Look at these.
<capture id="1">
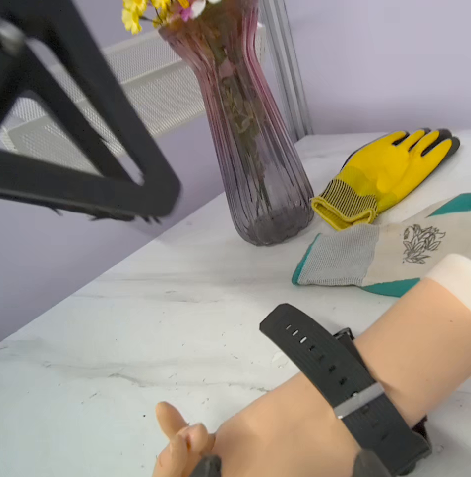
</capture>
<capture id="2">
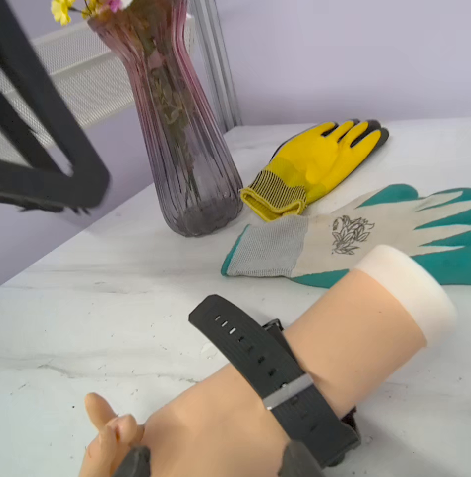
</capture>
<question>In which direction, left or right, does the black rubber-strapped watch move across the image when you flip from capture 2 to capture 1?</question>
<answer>right</answer>
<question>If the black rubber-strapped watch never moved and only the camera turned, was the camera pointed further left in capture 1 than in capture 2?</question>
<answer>yes</answer>
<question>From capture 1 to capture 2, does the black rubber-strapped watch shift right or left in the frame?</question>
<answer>left</answer>
